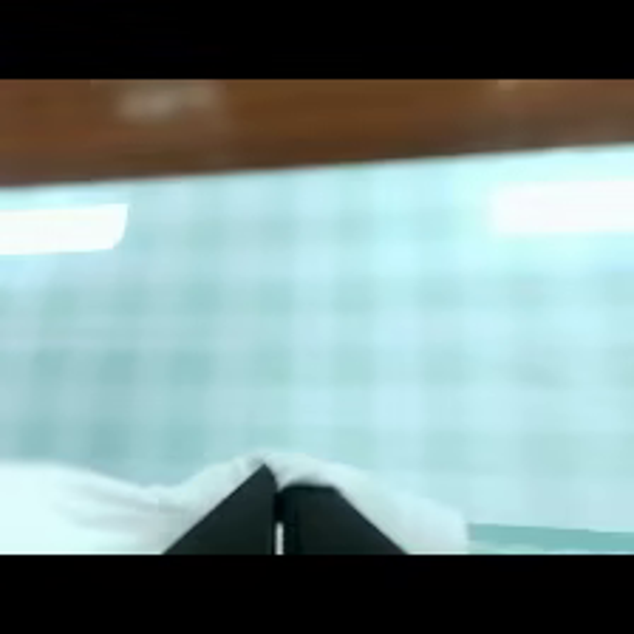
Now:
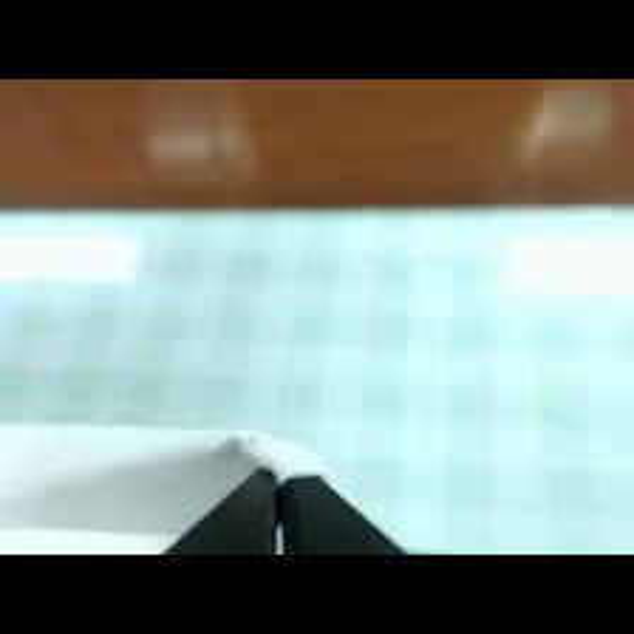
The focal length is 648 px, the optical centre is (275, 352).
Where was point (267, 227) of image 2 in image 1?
[244, 188]
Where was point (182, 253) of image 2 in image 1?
[159, 219]
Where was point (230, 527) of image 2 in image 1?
on the gripper
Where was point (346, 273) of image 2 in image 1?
[324, 230]
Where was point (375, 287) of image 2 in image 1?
[353, 243]
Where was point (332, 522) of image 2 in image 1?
on the gripper
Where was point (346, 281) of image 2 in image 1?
[325, 239]
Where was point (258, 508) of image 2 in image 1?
on the gripper
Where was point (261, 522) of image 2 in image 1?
on the gripper
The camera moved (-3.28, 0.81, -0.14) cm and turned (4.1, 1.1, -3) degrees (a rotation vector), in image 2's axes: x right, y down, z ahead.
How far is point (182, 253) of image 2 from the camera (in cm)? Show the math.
Match in image 1: (159, 219)
Lens distortion: small
With the camera's turn undone = (159, 219) rotated by (-4.1, -1.1, 3) degrees = (153, 260)
Shift in x = 153 - 182 = -29 px
Pixels from centre = 153 - 275 = -122 px
Depth = (focal length * move right - pixels from centre * move ahead) / shift = (648 * (-3.28) - (-122) * (-0.14)) / (-29) = (-2125.44 - 17.08) / (-29) = -2142.52 / (-29) = 73.9 cm
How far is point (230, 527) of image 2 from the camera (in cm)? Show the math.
Match in image 1: it moves with the camera, so can't triangulate
Estimated depth ~ 14.2 cm
